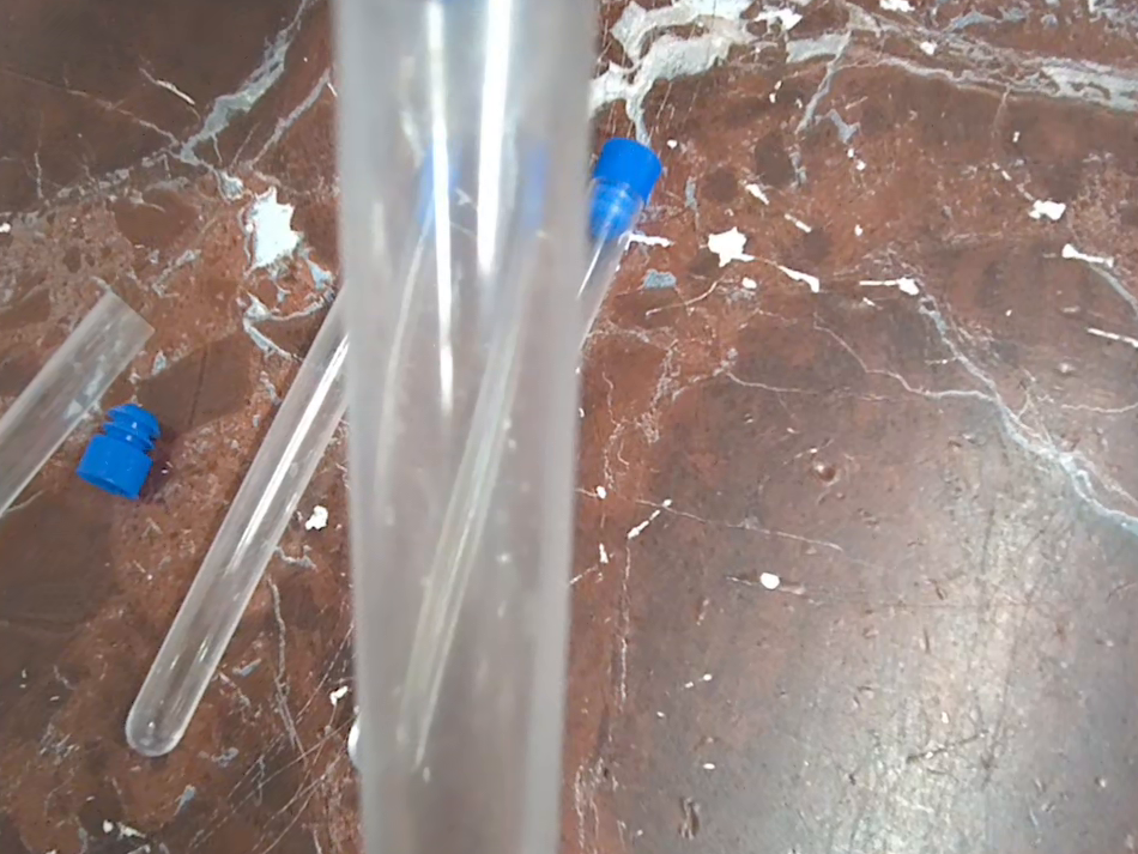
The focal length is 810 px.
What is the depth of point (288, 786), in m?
0.198
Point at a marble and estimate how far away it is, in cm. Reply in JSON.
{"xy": [1089, 656], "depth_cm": 18.9}
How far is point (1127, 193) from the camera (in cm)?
20.8
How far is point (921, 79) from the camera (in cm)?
21.8
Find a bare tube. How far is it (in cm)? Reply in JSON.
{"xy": [307, 417], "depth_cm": 20.7}
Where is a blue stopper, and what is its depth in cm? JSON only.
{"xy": [115, 467], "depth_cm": 20.3}
